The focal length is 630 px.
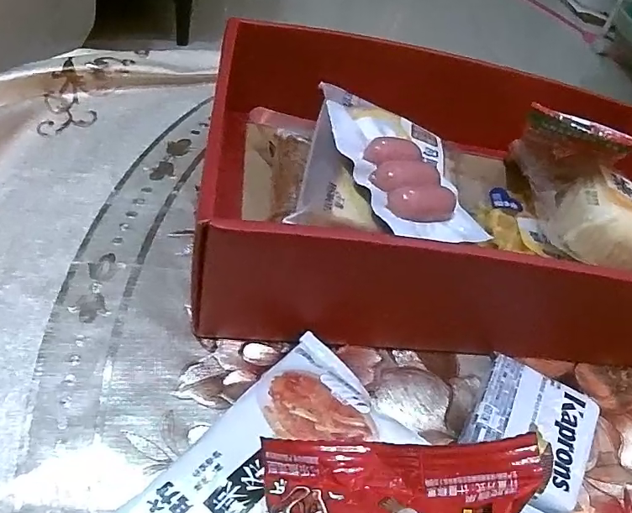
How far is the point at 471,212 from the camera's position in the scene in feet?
1.134

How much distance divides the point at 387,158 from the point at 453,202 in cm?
4.1

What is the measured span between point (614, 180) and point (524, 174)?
0.051 m

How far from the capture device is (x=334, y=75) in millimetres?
381

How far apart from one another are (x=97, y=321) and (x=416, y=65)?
0.243 meters

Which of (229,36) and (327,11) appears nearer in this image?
(229,36)

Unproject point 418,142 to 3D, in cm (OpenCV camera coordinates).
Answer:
(5.8, -6.8, 35.9)

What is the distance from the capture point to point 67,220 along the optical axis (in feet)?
1.031

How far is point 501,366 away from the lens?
27.7 cm

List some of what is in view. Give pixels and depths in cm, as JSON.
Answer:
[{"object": "sausage pack", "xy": [393, 175], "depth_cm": 30.6}, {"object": "white snack bag", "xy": [225, 479], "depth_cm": 21.7}, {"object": "round bun", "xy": [608, 220], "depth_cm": 29.8}, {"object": "red box", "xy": [453, 295], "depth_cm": 26.6}]

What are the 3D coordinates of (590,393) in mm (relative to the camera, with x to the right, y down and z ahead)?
(144, 68, 300)

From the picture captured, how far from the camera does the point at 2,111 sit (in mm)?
353

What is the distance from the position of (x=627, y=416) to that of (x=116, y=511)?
0.843ft

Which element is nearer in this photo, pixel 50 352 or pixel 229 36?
pixel 50 352

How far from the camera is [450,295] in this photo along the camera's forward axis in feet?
0.872

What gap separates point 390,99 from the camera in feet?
1.302

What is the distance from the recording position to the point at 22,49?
528 mm

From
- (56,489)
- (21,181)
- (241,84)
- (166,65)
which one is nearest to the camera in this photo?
(56,489)
